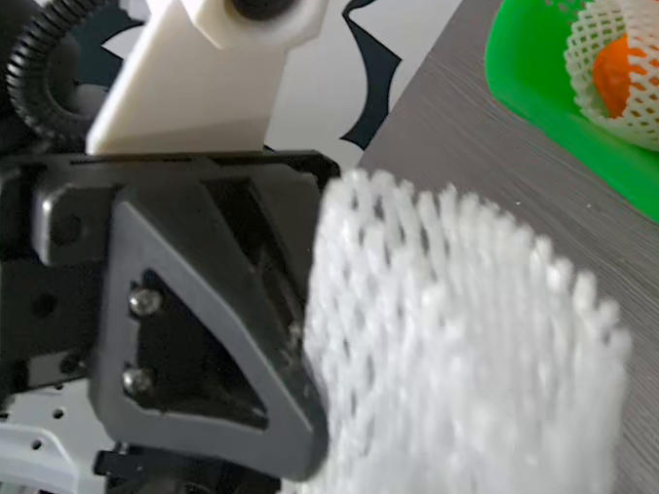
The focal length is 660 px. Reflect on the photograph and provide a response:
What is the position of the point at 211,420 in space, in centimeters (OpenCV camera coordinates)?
(-2.6, 3.7, 17.6)

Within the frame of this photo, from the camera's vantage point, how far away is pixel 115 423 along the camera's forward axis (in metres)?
0.20

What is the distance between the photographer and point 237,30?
0.556ft

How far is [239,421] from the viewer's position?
0.553ft

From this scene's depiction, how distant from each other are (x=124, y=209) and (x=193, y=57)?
0.04m

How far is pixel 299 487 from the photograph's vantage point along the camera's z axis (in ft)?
0.47

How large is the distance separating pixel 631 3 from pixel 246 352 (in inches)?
10.09

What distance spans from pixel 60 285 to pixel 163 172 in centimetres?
3.8

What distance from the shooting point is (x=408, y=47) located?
2.476 feet

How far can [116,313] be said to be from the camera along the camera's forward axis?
0.19 meters

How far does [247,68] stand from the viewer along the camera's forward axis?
18.9cm

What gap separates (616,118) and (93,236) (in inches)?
9.64

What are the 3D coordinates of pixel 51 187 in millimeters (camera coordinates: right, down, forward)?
(-66, -16, 183)

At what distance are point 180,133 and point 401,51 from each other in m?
0.60

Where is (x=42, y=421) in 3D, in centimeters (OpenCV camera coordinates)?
(-16.5, 9.3, 46.7)

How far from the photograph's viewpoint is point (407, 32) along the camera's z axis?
74.7cm

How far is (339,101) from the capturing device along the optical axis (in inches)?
30.26
